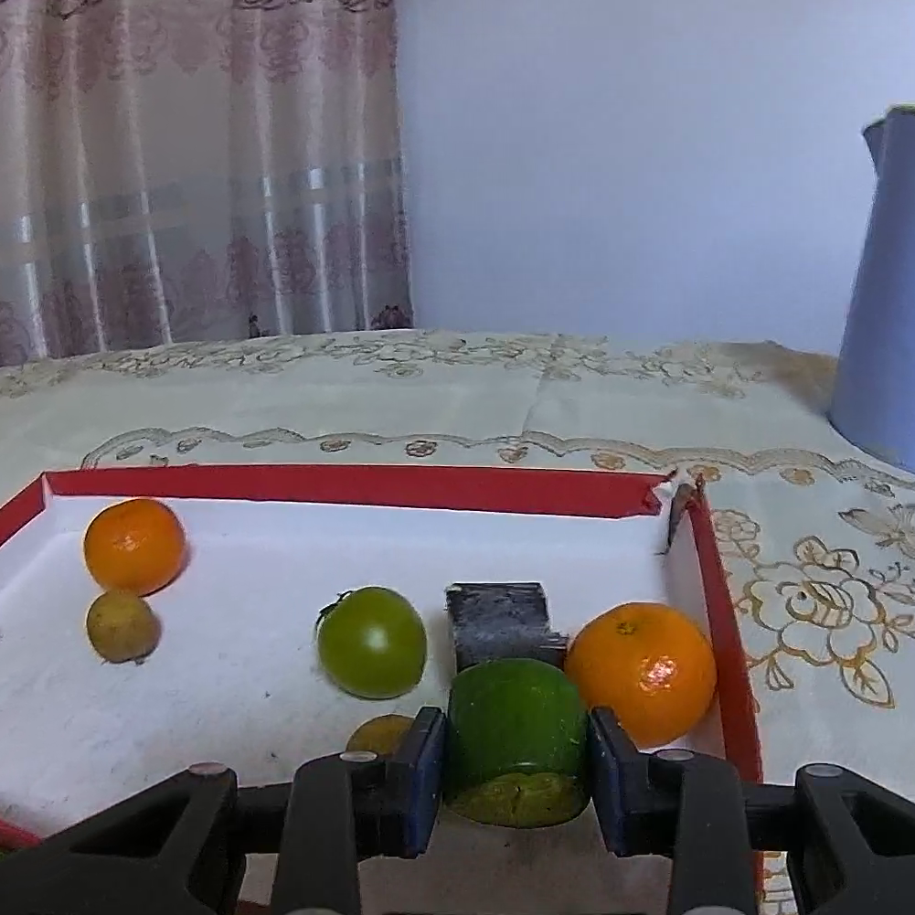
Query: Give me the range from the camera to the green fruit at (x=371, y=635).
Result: 20.6 cm
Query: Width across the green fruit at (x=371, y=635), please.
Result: 3.5 cm
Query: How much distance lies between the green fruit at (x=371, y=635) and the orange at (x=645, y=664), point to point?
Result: 8.3 cm
